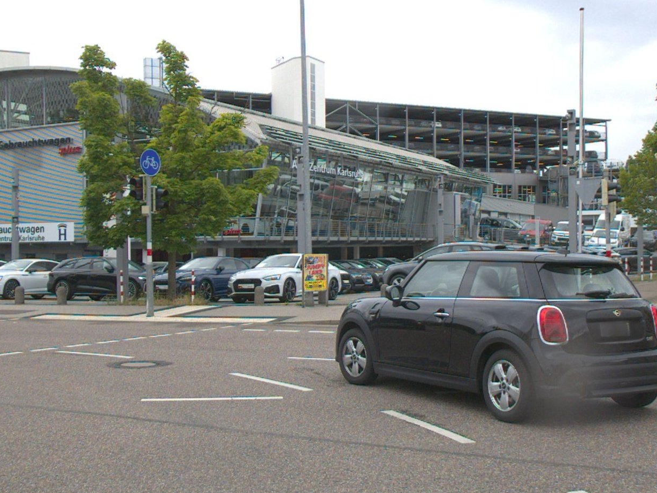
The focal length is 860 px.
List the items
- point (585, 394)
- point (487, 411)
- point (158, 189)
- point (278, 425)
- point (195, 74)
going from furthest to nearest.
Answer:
1. point (195, 74)
2. point (158, 189)
3. point (487, 411)
4. point (278, 425)
5. point (585, 394)

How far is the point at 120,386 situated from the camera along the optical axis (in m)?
9.40

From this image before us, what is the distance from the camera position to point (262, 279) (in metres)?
24.2

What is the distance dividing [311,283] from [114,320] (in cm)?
486

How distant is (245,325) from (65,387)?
8556mm

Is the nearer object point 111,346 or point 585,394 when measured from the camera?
point 585,394

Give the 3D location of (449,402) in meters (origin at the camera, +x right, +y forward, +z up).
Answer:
(1.18, 8.46, -1.45)

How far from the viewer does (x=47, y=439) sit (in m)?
6.79

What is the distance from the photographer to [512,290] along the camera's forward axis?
789cm

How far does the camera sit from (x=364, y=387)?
9352 millimetres

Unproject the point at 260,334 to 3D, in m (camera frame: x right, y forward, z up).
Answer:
(-1.25, 15.87, -1.53)

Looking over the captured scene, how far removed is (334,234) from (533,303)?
45.1m

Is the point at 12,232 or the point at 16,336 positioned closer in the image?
the point at 16,336

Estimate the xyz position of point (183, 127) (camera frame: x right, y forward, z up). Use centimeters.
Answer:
(-365, 2173, 285)

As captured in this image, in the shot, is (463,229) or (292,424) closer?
(292,424)

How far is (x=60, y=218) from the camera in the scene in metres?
49.4

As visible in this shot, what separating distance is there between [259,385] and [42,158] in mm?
44125

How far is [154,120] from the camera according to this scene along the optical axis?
23247 millimetres

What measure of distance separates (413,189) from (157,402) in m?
53.2

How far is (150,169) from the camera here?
20.0 meters

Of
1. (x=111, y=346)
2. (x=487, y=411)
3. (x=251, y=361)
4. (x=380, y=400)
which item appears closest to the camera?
(x=487, y=411)

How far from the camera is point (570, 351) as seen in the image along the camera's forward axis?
6856mm

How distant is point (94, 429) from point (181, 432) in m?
0.73
